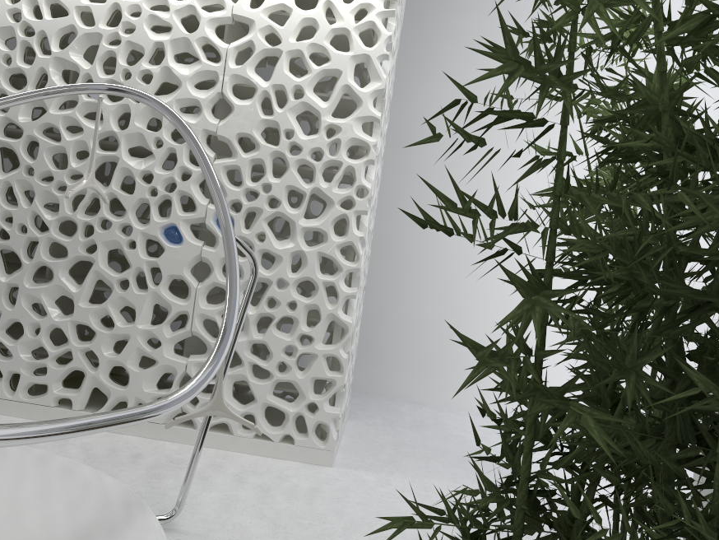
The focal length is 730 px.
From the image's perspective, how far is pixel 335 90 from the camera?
4.48 metres

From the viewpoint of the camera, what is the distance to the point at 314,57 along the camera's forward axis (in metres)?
5.61

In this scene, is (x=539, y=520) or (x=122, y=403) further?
(x=122, y=403)

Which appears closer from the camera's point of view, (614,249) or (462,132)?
(462,132)

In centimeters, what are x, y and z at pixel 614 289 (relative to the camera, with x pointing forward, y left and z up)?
(162, -56, -4)

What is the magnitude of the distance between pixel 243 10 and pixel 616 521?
11.5 ft

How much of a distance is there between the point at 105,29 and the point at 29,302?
180 centimetres

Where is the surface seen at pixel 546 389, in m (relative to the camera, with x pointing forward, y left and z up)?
(1.47, -0.38, -0.24)

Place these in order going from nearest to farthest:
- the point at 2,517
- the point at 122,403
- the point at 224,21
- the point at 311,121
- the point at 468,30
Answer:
the point at 2,517, the point at 224,21, the point at 122,403, the point at 311,121, the point at 468,30

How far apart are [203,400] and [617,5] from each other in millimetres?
3750

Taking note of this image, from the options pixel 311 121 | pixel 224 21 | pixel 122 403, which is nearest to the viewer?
pixel 224 21

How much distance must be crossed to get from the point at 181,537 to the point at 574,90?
2507 millimetres

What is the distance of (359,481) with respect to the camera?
14.3 feet

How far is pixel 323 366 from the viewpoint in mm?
4537

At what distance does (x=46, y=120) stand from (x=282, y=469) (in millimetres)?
2633

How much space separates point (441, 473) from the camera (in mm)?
4740

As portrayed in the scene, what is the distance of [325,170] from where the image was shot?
4710 mm

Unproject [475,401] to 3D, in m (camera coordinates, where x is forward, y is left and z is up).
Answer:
(6.75, -1.07, -1.21)

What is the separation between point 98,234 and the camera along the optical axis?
4594 millimetres

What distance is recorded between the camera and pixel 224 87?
14.8 feet

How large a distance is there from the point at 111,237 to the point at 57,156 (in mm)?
2806

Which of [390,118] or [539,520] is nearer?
[539,520]

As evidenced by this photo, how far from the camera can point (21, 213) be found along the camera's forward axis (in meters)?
4.62
